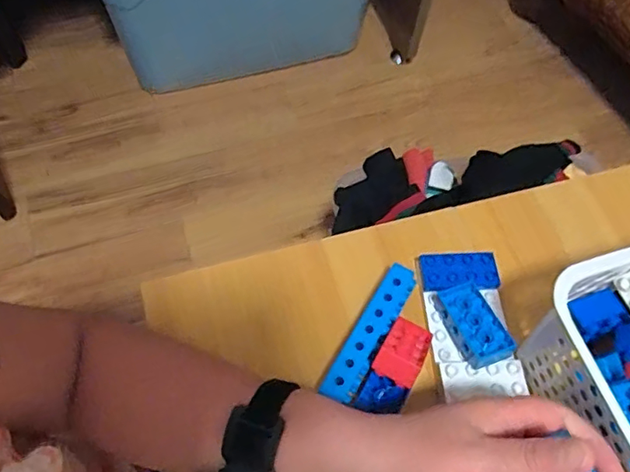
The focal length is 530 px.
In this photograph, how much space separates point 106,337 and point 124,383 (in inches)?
1.36

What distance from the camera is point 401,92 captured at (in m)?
1.265

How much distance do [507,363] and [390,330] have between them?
9.2 cm

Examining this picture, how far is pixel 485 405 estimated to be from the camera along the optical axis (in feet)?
1.040

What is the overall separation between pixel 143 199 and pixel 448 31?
0.884 meters

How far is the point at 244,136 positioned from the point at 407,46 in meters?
0.461

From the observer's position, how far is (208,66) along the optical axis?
1.198 m

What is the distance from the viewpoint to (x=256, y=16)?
43.27 inches

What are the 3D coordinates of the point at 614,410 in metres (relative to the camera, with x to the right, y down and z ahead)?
(0.180, 0.106, 0.330)

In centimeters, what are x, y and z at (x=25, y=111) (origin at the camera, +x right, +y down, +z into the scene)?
(-62.3, -26.5, 110.7)

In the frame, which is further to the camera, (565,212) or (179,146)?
(179,146)

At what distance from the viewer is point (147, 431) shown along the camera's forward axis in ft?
1.153

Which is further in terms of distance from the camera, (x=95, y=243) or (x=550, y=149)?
(x=95, y=243)

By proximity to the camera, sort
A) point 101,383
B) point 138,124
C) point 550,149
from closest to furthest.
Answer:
point 101,383
point 550,149
point 138,124

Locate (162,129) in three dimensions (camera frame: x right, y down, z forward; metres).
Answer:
(-0.333, -0.229, 1.140)

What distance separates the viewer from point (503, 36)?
135.5 centimetres

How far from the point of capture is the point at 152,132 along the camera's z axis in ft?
3.717

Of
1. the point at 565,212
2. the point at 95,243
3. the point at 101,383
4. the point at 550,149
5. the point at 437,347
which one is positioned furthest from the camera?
the point at 95,243

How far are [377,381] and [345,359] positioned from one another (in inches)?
1.14

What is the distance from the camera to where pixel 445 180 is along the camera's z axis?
77.1 cm

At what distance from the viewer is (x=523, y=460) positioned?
0.902 feet

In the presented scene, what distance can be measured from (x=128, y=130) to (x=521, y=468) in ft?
3.446

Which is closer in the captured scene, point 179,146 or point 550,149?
point 550,149
